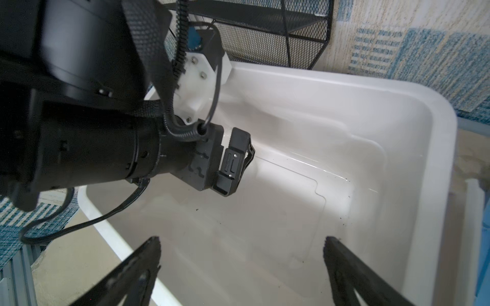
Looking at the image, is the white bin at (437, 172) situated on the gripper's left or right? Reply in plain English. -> In the photo, the white bin at (437, 172) is found to the right of the gripper.
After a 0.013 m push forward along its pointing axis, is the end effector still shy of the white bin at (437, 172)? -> yes
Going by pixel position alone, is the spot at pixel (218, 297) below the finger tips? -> Yes.
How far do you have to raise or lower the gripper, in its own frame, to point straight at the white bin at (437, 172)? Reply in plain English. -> For the arm to point straight at the white bin at (437, 172), its up/down shift in the tool frame is 0.025 m up.
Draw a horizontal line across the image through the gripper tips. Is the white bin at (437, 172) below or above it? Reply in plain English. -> The white bin at (437, 172) appears above the gripper tips in the image.
